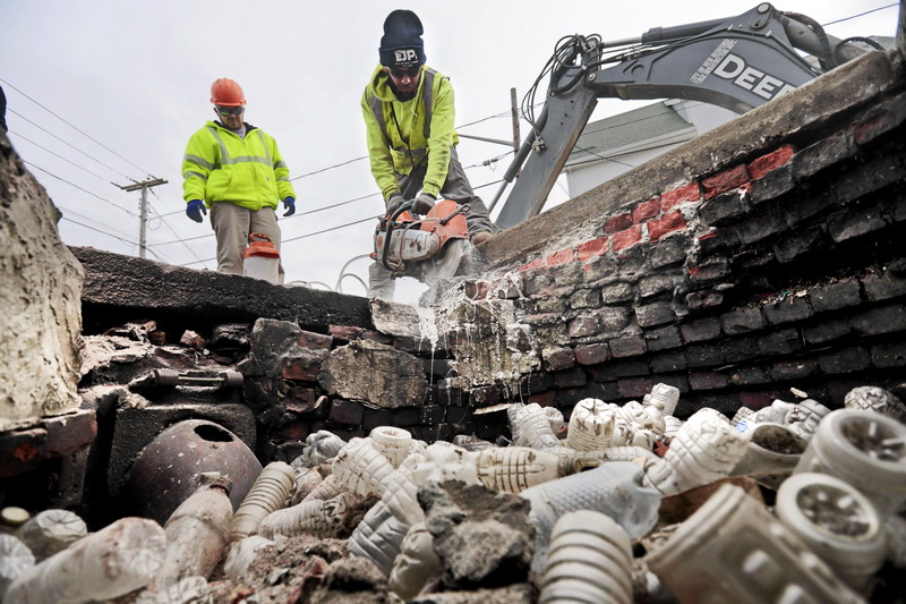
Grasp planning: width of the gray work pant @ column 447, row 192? 0.53 m
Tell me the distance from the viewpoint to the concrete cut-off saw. 2.78 m
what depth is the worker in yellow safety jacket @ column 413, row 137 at 3.17 m
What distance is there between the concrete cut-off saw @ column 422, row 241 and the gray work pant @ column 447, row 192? 0.59 m
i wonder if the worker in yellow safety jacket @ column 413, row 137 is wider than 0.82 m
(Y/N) N
